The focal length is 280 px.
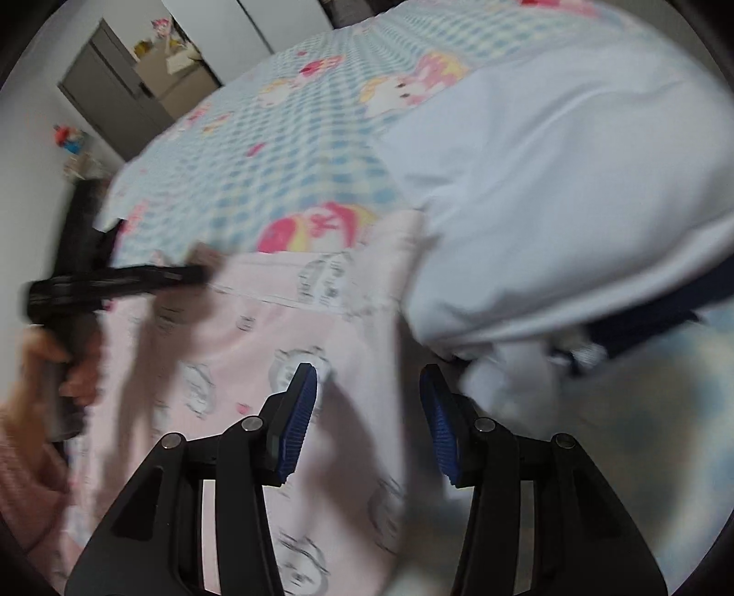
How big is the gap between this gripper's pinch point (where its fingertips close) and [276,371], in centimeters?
5.1

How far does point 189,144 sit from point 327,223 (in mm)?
696

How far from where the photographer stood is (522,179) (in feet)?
0.244

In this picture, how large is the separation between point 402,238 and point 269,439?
8.4 cm

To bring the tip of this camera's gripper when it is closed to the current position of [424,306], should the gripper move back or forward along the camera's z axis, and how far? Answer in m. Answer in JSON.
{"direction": "back", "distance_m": 0.034}

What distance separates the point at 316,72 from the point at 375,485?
2.130 feet

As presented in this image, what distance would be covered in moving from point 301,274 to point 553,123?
0.507 feet

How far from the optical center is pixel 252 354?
158 millimetres

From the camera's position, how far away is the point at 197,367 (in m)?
0.172

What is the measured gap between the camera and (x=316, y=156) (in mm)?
251

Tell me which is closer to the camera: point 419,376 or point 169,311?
point 419,376

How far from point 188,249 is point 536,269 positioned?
31.5cm

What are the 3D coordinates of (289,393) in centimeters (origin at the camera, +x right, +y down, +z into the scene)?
(-2.6, 3.3, 9.3)

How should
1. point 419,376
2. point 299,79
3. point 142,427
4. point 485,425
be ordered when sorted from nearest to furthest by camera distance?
point 485,425, point 419,376, point 142,427, point 299,79

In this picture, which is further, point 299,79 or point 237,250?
point 299,79

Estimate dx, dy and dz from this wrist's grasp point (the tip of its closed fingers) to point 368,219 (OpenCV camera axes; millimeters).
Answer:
(1, -89, 53)

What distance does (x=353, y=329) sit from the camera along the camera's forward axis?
0.131 m

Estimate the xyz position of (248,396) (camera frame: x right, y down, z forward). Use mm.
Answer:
(-66, 56, 145)

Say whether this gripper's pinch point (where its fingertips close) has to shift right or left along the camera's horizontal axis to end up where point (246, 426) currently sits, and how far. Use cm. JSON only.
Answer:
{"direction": "left", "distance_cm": 3.6}

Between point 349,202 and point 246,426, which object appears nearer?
point 246,426

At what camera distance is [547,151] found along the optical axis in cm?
6.7

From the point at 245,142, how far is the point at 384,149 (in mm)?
335

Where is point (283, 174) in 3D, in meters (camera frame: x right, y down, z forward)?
(-0.081, -0.124, 0.257)

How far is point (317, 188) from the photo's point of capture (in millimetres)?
221

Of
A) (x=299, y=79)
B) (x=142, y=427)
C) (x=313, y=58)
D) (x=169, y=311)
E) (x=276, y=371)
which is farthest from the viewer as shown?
(x=313, y=58)

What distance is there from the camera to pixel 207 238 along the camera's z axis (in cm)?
25.6

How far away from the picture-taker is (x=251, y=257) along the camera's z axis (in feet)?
0.665
